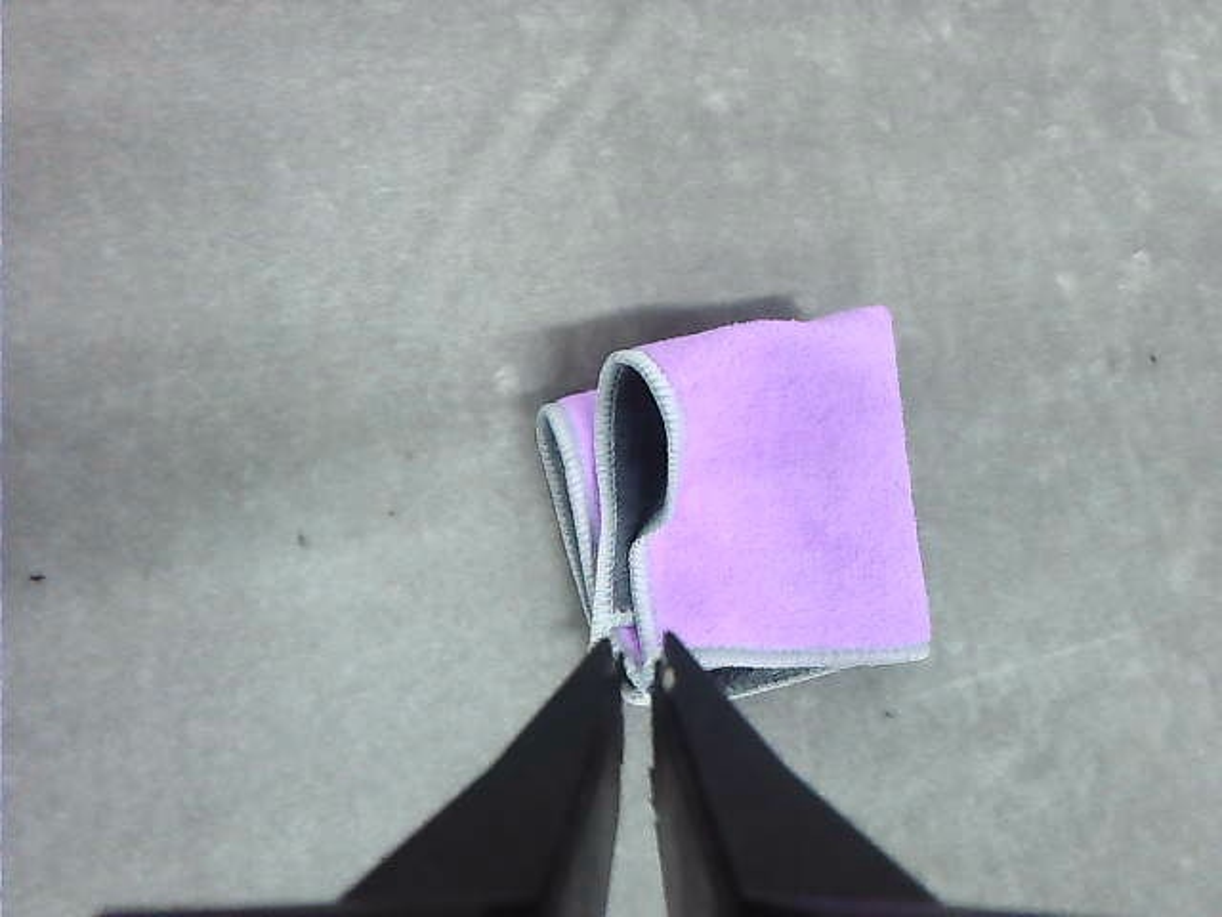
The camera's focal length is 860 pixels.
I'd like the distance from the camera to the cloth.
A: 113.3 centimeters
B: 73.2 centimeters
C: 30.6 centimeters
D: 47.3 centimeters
C
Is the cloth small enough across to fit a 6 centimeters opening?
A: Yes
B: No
B
